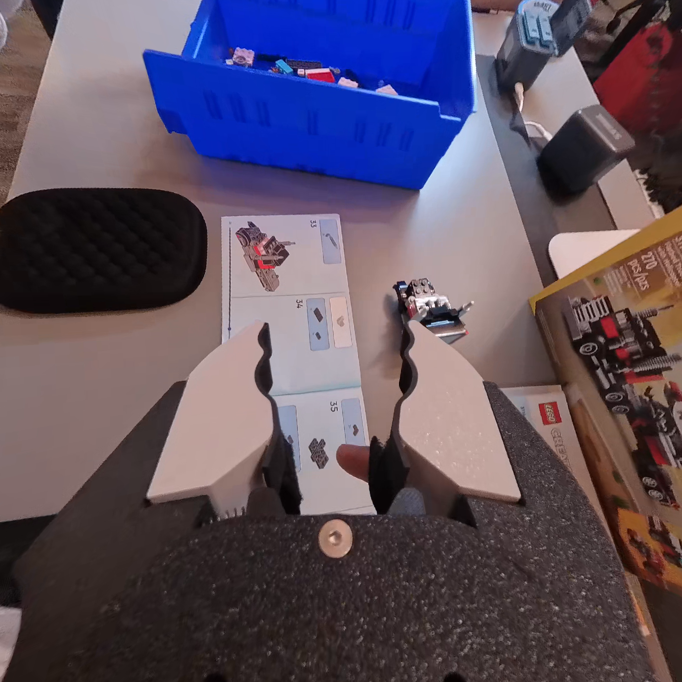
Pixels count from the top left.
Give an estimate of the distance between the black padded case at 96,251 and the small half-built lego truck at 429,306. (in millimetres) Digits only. 304
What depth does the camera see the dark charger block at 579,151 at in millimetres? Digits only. 343
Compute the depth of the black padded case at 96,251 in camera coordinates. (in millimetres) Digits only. 260
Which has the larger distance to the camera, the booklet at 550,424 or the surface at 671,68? surface at 671,68
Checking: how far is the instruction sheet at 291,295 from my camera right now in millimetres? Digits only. 289
